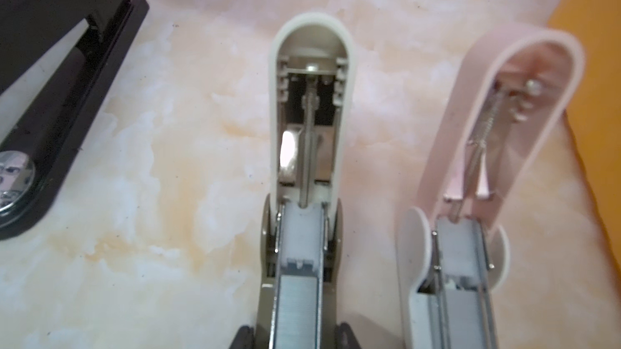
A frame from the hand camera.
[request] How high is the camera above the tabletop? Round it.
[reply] approx. 0.11 m
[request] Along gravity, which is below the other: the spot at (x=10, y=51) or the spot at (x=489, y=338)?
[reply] the spot at (x=489, y=338)
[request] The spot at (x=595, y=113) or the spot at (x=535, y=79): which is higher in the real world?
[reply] the spot at (x=535, y=79)
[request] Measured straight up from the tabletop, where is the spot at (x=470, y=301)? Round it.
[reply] approx. 0.02 m
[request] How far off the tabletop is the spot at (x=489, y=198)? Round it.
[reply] approx. 0.03 m
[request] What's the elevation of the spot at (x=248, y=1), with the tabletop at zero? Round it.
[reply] approx. 0.00 m
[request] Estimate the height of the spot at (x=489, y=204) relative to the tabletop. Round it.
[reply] approx. 0.03 m
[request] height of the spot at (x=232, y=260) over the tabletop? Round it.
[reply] approx. 0.00 m
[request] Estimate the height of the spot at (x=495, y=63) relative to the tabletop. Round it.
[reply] approx. 0.07 m
